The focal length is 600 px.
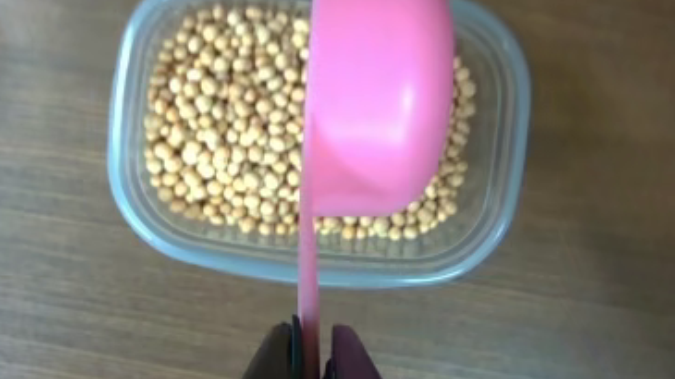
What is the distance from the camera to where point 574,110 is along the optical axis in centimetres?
31.4

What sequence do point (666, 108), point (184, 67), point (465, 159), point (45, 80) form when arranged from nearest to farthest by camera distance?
point (184, 67) < point (465, 159) < point (45, 80) < point (666, 108)

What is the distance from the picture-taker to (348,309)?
12.51 inches

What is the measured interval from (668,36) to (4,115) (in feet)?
1.119

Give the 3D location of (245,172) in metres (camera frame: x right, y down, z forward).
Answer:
(-0.038, -0.007, 0.245)

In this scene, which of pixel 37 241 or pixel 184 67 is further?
pixel 37 241

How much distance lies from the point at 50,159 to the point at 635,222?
11.95 inches

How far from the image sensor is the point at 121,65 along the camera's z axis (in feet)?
0.713

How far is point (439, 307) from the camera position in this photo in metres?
0.323

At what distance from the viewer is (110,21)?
28.3 cm

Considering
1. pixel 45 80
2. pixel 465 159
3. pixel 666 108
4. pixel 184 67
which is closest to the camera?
pixel 184 67

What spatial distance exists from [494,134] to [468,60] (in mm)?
33

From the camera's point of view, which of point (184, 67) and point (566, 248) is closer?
point (184, 67)

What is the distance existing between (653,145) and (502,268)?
104 millimetres

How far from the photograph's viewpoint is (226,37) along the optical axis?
0.234 meters

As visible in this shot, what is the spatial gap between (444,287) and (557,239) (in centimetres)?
6.5

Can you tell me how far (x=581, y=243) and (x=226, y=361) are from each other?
0.196 metres

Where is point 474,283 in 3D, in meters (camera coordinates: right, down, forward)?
(0.071, 0.049, 0.323)

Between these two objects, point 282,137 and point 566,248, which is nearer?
point 282,137

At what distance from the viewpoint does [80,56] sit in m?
0.284

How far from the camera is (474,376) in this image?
0.330 m

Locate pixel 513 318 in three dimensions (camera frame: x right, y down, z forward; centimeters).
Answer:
(9.2, 6.8, 32.8)

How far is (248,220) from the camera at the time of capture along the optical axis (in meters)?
0.255
